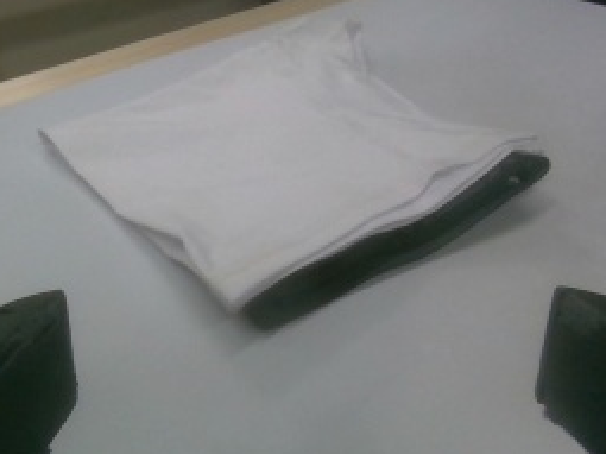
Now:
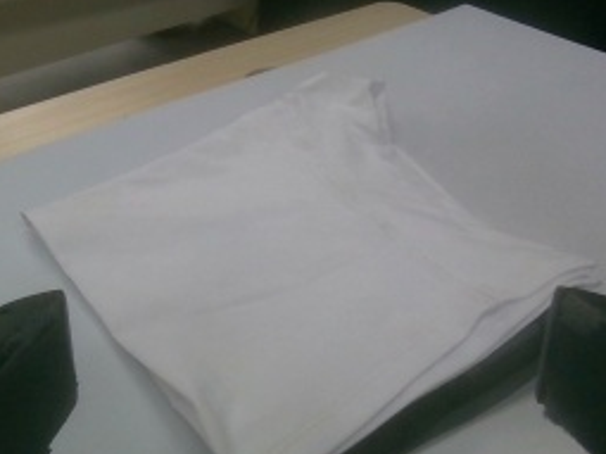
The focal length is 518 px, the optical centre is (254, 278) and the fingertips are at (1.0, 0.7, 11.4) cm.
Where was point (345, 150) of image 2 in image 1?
[323, 76]
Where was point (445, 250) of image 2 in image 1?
[407, 140]
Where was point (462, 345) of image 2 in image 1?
[416, 200]
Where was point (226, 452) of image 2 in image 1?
[206, 267]
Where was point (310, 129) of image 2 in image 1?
[292, 62]
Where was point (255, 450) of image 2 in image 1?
[230, 263]
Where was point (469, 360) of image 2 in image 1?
[422, 209]
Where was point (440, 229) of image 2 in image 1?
[404, 126]
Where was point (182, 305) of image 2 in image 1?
[176, 188]
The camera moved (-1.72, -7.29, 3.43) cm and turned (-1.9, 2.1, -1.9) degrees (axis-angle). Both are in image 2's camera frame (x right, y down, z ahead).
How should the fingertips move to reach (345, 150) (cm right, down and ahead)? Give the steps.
Same point in image 1: (323, 76)
Lens distortion: small
With the camera's turn undone = (323, 76) rotated by (1.9, -2.1, 1.9) degrees = (312, 59)
Shift in y = 59 - 150 = -91 px
Pixels from centre = 59 - 278 = -219 px
Depth = (focal length * move down - pixels from centre * move ahead) / shift = (518 * (-7.29) - (-219) * 3.43) / (-91) = (-3776.22 - (-751.17)) / (-91) = -3025.05 / (-91) = 33.2 cm
Right of the camera = (x - centre x) * depth / focal length = (345 - 254) * 33.2 / 518 = 5.8 cm
Down from the camera = (y - centre y) * depth / focal length = (150 - 278) * 33.2 / 518 = -8.2 cm
Offset = (right, down, depth) - fingertips = (5.8, -8.2, 33.2) - (1.0, 0.7, 11.4) = (4.8, -8.9, 21.8) cm
Between the fingers? no
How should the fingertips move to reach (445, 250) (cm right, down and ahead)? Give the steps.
Same point in image 1: (407, 140)
Lens distortion: small
With the camera's turn undone = (407, 140) rotated by (1.9, -2.1, 1.9) degrees = (393, 128)
Shift in y = 128 - 250 = -122 px
Pixels from centre = 128 - 278 = -150 px
Depth = (focal length * move down - pixels from centre * move ahead) / shift = (518 * (-7.29) - (-150) * 3.43) / (-122) = (-3776.22 - (-514.5)) / (-122) = -3261.72 / (-122) = 26.7 cm
Right of the camera = (x - centre x) * depth / focal length = (445 - 254) * 26.7 / 518 = 9.8 cm
Down from the camera = (y - centre y) * depth / focal length = (250 - 278) * 26.7 / 518 = -1.4 cm
Offset = (right, down, depth) - fingertips = (9.8, -1.4, 26.7) - (1.0, 0.7, 11.4) = (8.8, -2.1, 15.3) cm
Between the fingers? no
